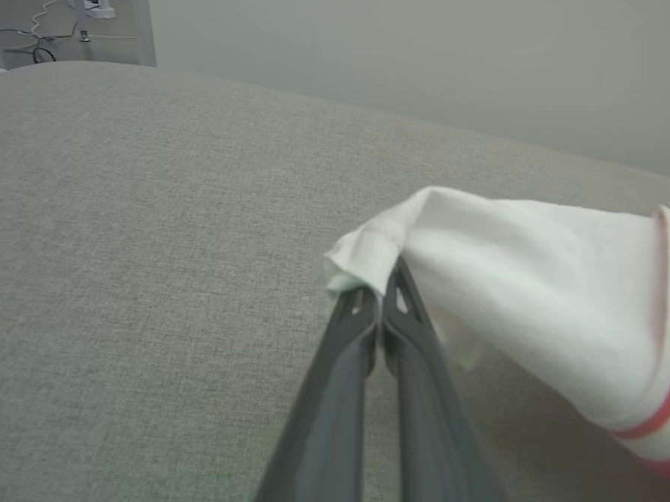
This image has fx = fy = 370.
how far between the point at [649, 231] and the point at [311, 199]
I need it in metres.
0.185
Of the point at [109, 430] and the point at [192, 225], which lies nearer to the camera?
point at [109, 430]
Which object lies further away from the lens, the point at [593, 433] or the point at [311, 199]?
point at [311, 199]
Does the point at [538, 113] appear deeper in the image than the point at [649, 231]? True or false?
true
